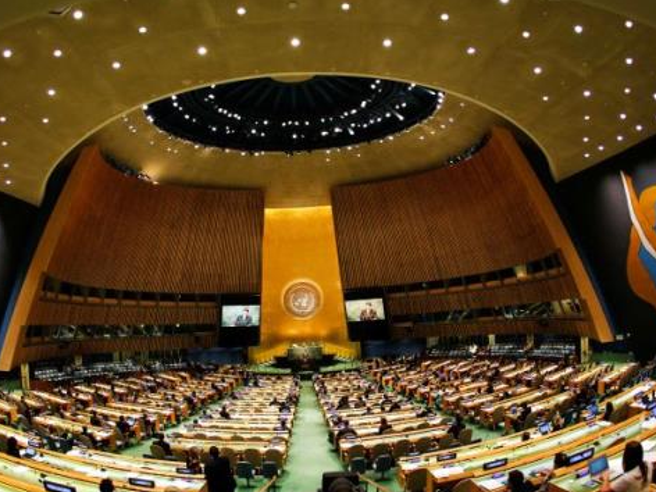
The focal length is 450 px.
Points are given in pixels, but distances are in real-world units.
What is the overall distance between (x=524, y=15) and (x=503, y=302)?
16.5m

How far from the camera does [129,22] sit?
1109 cm

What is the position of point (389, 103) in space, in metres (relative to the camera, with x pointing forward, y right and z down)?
(22.50, 3.05, -7.07)

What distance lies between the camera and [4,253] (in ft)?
60.7

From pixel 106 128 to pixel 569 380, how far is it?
819 inches

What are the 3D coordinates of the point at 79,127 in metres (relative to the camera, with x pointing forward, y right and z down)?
(15.71, -8.77, -4.20)

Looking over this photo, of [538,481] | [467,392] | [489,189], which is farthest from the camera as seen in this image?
[489,189]

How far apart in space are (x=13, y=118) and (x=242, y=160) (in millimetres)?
12800

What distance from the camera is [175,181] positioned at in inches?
1072

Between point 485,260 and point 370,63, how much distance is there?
1475 centimetres

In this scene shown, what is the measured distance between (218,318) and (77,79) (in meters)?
18.7

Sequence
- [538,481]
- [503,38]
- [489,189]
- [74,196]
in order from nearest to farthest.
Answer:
[538,481], [503,38], [74,196], [489,189]

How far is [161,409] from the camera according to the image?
14.6 metres

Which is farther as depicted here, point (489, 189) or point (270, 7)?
point (489, 189)

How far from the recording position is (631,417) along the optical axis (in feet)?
27.4

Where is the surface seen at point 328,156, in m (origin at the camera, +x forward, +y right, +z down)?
(26.03, 0.02, -5.17)

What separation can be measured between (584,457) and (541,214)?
16.9 metres

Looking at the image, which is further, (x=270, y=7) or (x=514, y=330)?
(x=514, y=330)

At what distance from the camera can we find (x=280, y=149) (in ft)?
83.4

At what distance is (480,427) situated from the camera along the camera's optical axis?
12.7m

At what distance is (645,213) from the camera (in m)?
16.8

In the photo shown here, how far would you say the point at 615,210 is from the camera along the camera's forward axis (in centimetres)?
1834

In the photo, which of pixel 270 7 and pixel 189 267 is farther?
pixel 189 267
